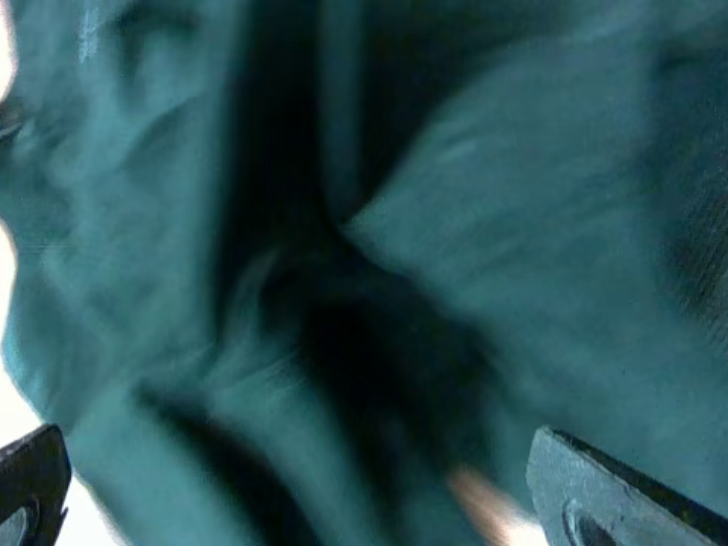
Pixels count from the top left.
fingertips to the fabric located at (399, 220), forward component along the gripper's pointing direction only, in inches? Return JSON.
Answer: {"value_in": 3.8}
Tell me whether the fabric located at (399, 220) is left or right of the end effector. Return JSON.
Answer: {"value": "right"}
